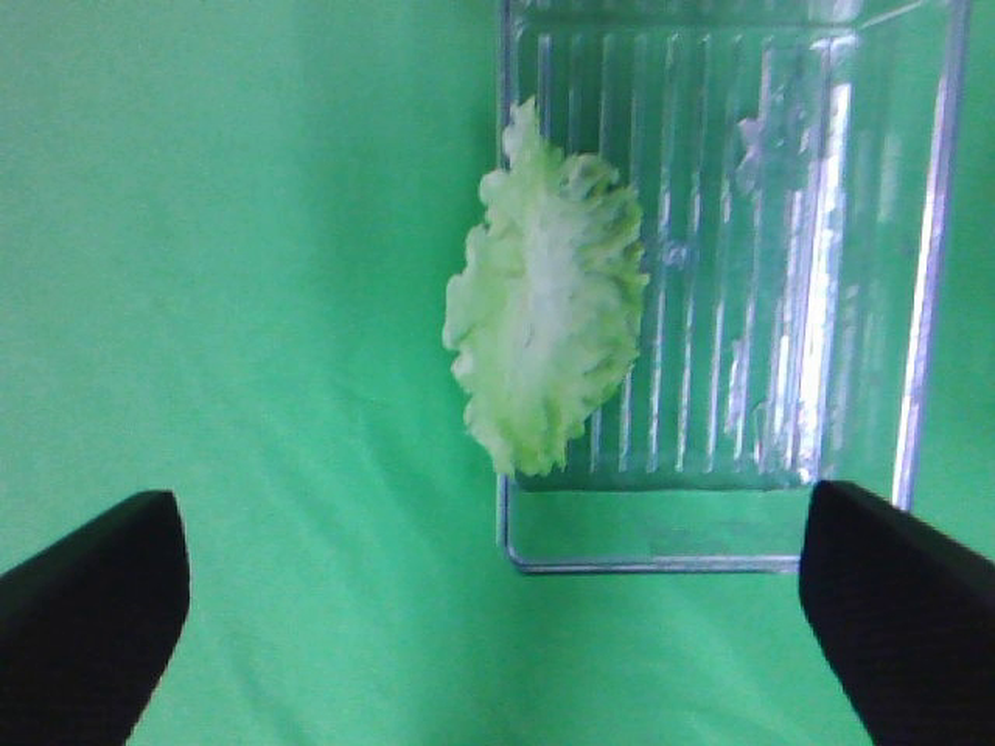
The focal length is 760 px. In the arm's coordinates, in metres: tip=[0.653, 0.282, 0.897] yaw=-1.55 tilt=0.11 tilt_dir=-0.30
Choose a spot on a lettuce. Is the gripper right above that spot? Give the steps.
Lettuce: at (544, 303)
Where the gripper would land: (477, 382)
Gap right in the picture ≈ 0.024 m
Gap up in the picture ≈ 0.008 m
Picture right, in the arm's axes = (cos(yaw), sin(yaw)) = (cos(-1.55), sin(-1.55)) = (0.021, -1.000)
Picture up, in the arm's axes = (-sin(yaw), cos(yaw)) = (1.000, 0.021)
Move = gap right * picture right + gap up * picture up = 0.024 * (0.021, -1.000) + 0.008 * (1.000, 0.021) = (0.009, -0.024) m
Target = tip + move = (0.653, 0.282) + (0.009, -0.024) = (0.662, 0.258) m
Length of the move = sqrt(0.009^2 + (-0.024)^2) = 0.026 m
Lined up (within 0.02 m)? 0.026 >= 0.02, so no
